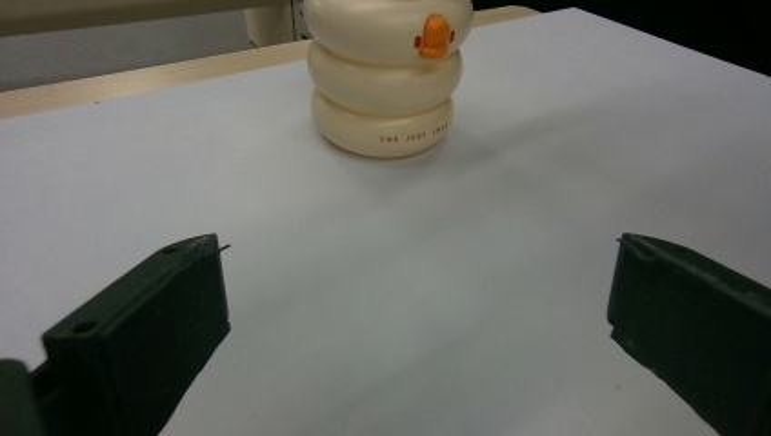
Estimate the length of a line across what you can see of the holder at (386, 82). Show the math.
Physical size ≈ 9.4 cm
Edge pixels: (311, 79), (459, 79)
Apparent size = 459 - 311 = 148 px
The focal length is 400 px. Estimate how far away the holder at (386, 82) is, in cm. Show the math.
Depth = focal length * physical size / apparent size = 400 * 9.4 / 148 = 25.4 cm
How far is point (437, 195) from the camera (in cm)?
25.4
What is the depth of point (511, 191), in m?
0.26
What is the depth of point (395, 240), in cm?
22.3
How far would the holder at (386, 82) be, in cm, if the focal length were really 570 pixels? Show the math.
Depth = focal length * physical size / apparent size = 570 * 9.4 / 148 = 36.2 cm
